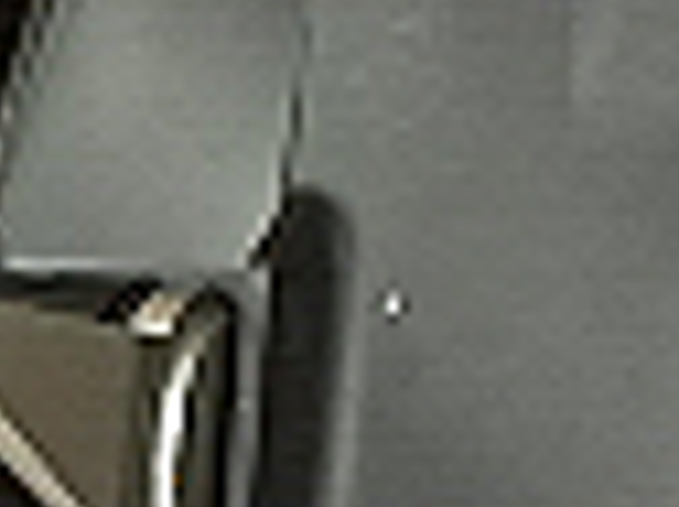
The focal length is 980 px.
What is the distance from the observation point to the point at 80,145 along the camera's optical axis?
1.615 feet

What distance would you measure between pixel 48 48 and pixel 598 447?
1.127 ft

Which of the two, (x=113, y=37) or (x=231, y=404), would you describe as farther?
(x=113, y=37)

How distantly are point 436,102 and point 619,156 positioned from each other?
0.261 ft

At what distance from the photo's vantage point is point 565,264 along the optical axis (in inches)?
15.60

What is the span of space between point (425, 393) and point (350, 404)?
3.0 centimetres

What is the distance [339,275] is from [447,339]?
0.172ft

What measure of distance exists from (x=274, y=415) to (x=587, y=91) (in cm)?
18.7

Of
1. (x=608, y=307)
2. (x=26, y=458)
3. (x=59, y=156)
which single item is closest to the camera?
(x=26, y=458)

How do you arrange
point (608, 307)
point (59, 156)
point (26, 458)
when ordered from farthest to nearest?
point (59, 156) → point (608, 307) → point (26, 458)

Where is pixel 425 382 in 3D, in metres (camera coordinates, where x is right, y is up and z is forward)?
(0.034, -0.052, 0.393)

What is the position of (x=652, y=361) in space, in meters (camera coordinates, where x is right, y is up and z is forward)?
(0.119, -0.041, 0.380)

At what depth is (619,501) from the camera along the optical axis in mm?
369

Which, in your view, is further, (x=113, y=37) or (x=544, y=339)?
(x=113, y=37)

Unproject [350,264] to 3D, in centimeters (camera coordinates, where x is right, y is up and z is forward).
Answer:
(0.4, -0.4, 41.1)

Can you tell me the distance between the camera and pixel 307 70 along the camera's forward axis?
44.1 cm

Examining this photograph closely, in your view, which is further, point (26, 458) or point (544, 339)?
point (544, 339)

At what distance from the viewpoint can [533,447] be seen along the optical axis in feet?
1.246

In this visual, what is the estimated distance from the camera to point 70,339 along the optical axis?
33.2 cm

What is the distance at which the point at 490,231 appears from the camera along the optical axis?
40.5cm

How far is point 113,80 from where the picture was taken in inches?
19.64

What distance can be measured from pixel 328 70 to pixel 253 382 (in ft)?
0.475

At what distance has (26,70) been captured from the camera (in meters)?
0.515
